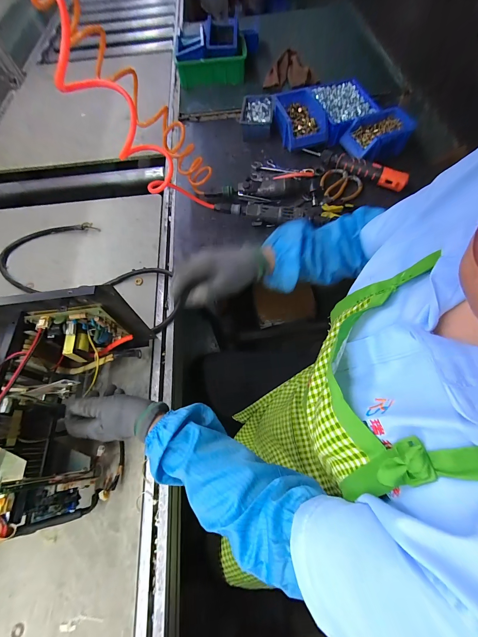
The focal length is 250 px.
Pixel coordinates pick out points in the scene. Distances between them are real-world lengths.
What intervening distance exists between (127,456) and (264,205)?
585mm

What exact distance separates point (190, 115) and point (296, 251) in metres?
0.763

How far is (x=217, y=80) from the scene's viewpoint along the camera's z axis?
89.9 cm

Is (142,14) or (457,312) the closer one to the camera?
(457,312)

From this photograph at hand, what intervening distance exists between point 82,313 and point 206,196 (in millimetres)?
446

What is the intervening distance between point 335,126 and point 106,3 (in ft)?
4.718

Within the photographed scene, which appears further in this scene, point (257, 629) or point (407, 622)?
point (257, 629)

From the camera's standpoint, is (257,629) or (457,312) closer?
(457,312)

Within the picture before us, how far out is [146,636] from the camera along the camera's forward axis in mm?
340

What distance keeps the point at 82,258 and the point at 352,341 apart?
24.66 inches

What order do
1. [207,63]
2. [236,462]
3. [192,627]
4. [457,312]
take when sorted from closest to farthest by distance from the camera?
[457,312] → [236,462] → [192,627] → [207,63]

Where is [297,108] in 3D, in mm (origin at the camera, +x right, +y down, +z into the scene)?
(174, -620, 743)

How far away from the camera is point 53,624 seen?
0.346m

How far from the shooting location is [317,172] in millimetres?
684

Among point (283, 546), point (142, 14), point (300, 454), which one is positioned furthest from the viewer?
point (142, 14)

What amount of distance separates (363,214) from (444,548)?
0.422 meters

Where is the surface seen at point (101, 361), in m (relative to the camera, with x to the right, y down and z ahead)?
(-0.234, 0.074, 0.428)

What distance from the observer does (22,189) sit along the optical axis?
2.558 feet

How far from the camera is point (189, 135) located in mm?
797

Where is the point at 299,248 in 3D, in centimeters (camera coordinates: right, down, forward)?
(9.0, -10.5, 37.8)

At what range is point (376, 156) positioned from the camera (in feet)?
2.216

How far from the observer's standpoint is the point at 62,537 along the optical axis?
0.382 m

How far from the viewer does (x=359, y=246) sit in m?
0.409
